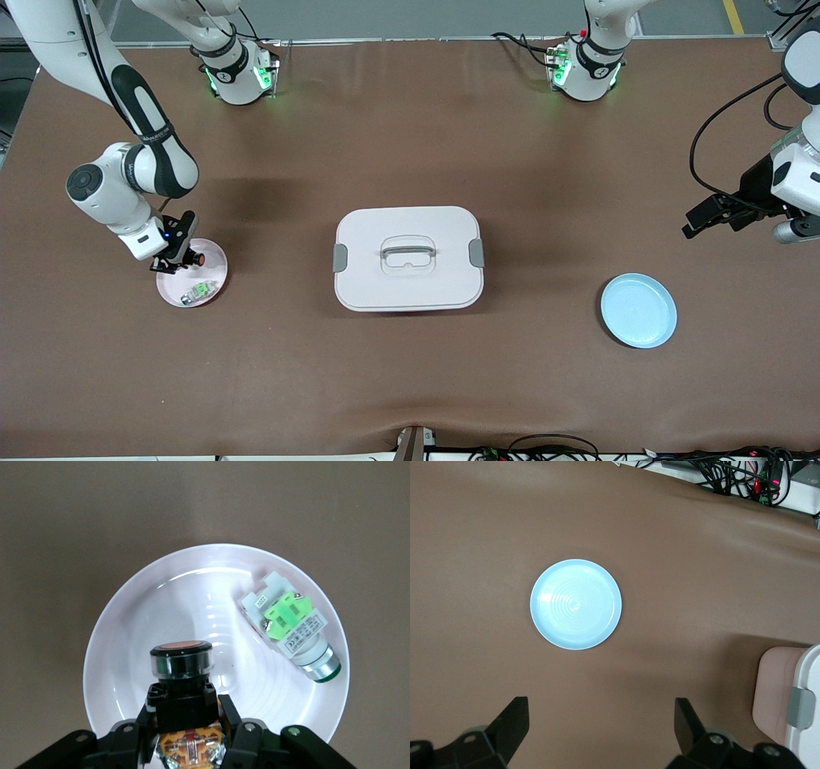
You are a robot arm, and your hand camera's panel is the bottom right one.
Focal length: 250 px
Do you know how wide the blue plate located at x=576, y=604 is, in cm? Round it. I'd say 18cm.
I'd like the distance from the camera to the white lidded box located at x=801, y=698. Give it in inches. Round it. Maybe 16in.
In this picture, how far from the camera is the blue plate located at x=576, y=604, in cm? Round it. Approximately 52cm.
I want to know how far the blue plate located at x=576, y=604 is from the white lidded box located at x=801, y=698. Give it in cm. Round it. ~44cm
